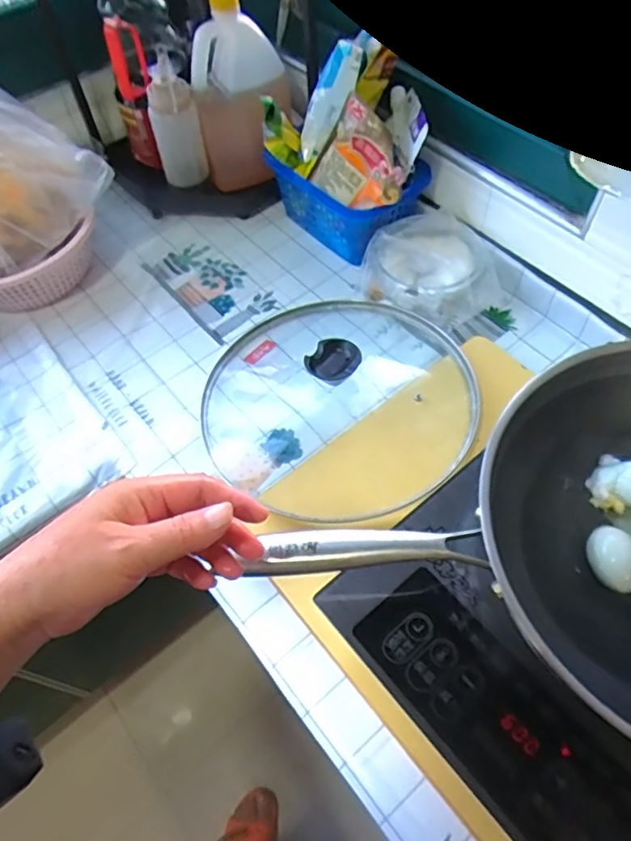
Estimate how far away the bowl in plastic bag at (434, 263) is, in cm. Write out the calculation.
Opposite edges: (360, 285), (500, 285)
Physical size ≈ 18.7 cm
Size in the image = 500 − 360 = 140 px
Focal length ≈ 570 px
Distance = focal length × physical size / size in the image = 570 × 18.7 / 140 = 76.1 cm
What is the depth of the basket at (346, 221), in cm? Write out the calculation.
Opposite edges: (265, 162), (430, 171)
Physical size ≈ 23.9 cm
Size in the image = √((430 − 265)² + (171 − 162)²) = 165 px
Distance = focal length × physical size / size in the image = 570 × 23.9 / 165 = 82.6 cm
